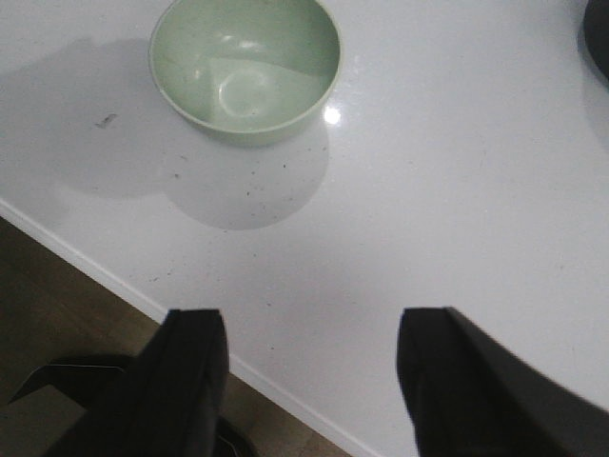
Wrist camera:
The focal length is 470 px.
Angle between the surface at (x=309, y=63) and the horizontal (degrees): 73 deg
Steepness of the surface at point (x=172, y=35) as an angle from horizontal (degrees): 68 deg
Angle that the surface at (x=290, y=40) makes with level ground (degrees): 75 deg
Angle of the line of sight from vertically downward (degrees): 20 deg
